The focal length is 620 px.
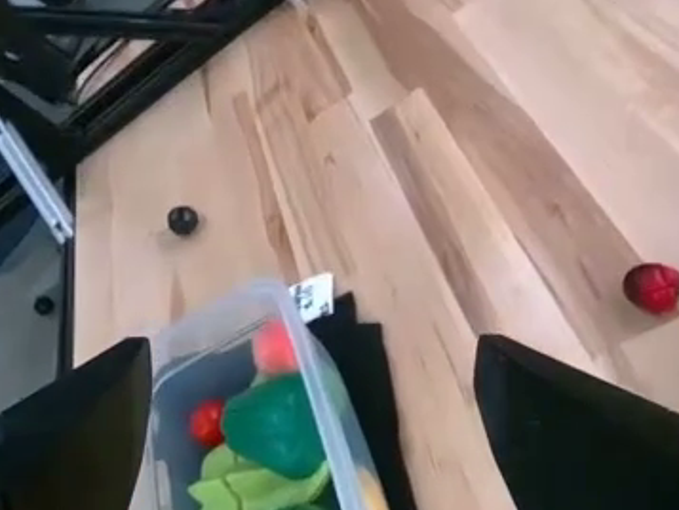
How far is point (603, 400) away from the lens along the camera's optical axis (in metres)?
0.084

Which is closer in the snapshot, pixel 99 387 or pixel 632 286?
pixel 99 387

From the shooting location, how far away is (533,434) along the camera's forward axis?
0.299 ft

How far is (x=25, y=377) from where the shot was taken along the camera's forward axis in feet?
6.306

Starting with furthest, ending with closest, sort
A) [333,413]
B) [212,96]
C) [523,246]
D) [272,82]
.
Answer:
[212,96] > [272,82] > [523,246] > [333,413]

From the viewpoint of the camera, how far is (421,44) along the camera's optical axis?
462mm

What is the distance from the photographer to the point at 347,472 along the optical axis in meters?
0.245

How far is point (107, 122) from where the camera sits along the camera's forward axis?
0.638m

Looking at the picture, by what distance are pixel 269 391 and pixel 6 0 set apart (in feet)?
0.816

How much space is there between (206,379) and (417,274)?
137 millimetres

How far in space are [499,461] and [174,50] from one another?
2.001 feet

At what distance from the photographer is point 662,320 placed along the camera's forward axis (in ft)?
0.968

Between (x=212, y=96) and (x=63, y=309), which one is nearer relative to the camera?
(x=63, y=309)

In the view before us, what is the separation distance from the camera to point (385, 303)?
372mm

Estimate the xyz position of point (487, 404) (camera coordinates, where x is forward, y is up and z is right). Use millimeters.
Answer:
(105, -25, 24)

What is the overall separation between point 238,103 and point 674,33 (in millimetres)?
331

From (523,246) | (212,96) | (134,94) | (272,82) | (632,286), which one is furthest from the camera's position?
(134,94)

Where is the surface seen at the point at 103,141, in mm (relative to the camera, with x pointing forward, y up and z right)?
(650, 124, -258)

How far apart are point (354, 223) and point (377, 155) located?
0.054 m

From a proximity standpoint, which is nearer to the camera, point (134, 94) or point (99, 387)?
point (99, 387)

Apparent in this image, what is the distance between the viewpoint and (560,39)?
40.1 cm

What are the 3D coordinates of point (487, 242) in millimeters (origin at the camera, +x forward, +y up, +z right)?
(358, 7, 81)

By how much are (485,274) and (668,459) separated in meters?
0.285
